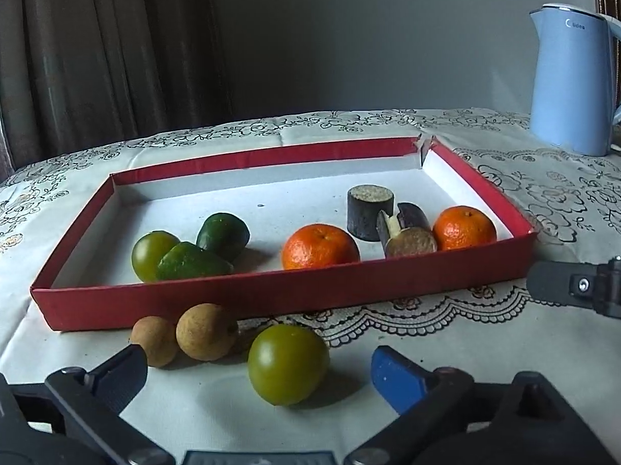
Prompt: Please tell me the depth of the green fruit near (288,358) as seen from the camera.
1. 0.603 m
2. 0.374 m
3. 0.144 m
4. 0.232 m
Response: 3

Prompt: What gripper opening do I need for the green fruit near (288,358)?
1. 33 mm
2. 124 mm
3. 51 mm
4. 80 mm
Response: 1

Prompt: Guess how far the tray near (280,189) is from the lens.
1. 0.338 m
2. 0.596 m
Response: 1

